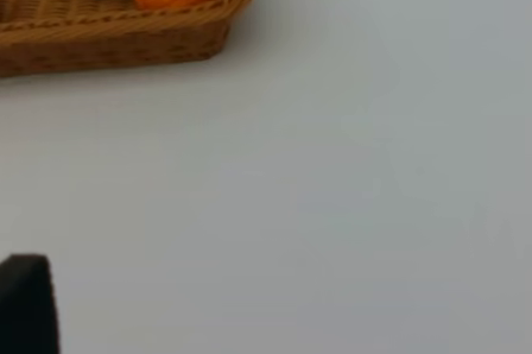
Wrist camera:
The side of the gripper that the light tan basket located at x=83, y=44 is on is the left.
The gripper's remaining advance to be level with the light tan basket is 38.2 cm.
